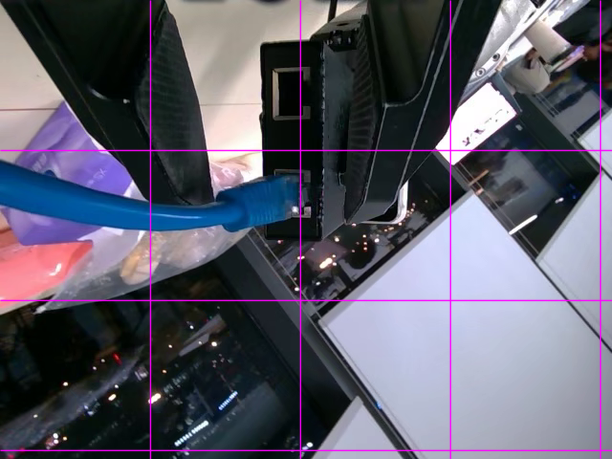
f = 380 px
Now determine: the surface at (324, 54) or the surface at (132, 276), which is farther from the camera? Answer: The farther one is the surface at (132, 276).
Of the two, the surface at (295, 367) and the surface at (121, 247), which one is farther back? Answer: That would be the surface at (295, 367).
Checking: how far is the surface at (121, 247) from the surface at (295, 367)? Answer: I get 736 mm.
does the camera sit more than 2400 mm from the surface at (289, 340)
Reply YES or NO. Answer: NO
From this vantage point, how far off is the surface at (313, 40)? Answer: The depth is 94 mm.
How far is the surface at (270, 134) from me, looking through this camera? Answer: Maybe 101 mm.
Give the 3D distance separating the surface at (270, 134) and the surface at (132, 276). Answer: About 497 mm apart.
